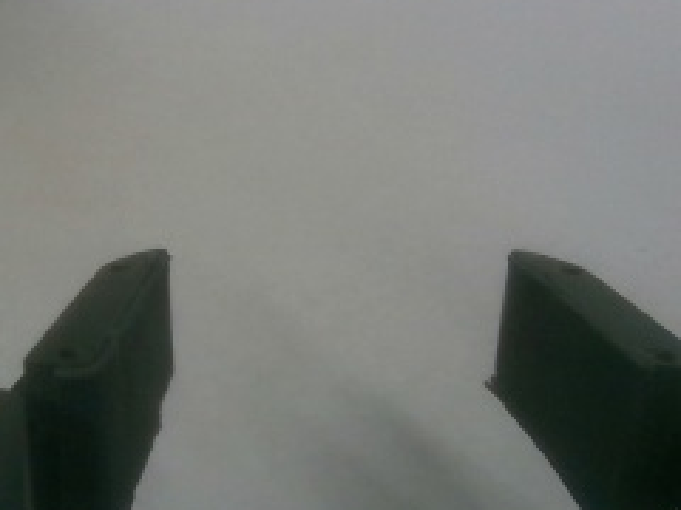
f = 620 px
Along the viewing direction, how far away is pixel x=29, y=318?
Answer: Approx. 0.167 meters.
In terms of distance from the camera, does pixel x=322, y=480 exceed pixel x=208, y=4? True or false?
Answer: False.
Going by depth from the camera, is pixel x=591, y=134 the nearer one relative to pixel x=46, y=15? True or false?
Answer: True.
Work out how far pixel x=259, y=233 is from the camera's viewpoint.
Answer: Approx. 0.185 meters.
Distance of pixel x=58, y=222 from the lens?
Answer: Approx. 0.188 meters.
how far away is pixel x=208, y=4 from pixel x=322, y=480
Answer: Approx. 0.199 meters.
